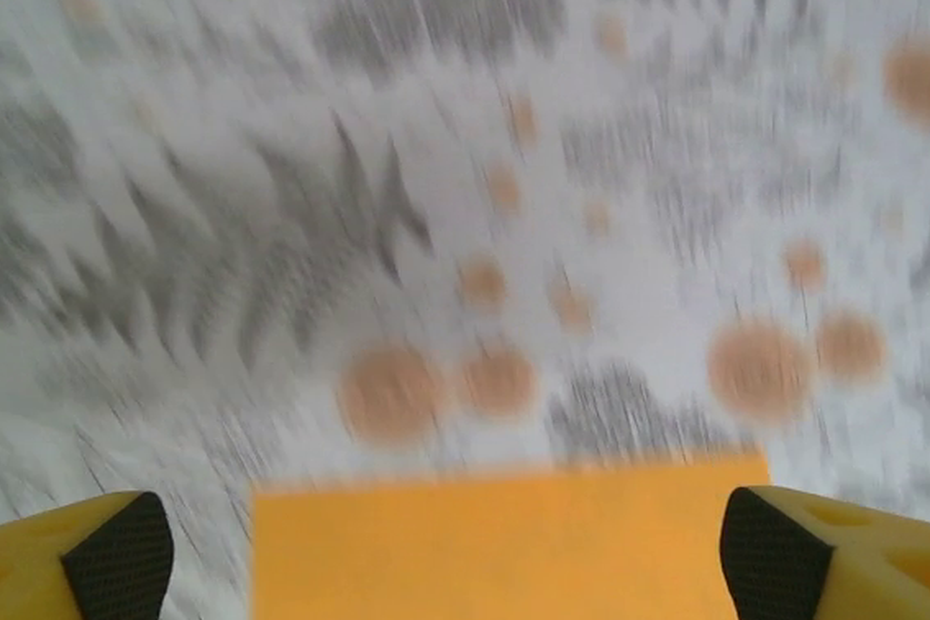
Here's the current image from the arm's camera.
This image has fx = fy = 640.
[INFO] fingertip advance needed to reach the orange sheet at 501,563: 95 mm
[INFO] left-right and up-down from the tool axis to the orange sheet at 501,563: Right: 23 mm, down: 121 mm
